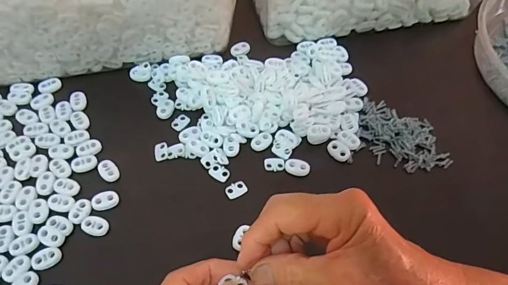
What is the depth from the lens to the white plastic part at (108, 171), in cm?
32.8
